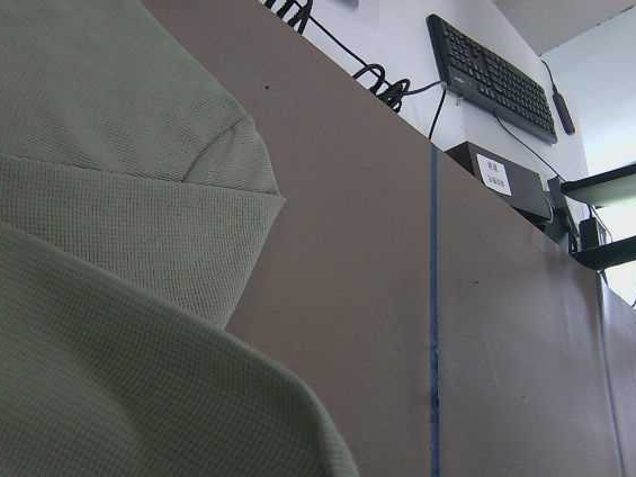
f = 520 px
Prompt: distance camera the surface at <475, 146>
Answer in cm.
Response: 72.2 cm.

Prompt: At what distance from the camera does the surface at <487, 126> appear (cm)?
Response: 93.5 cm.

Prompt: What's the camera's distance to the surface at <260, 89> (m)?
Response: 0.397 m.

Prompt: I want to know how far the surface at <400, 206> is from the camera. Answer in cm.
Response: 48.2 cm.

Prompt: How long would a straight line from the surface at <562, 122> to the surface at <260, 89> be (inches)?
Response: 43.4 in.

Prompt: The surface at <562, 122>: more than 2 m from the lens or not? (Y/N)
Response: N.

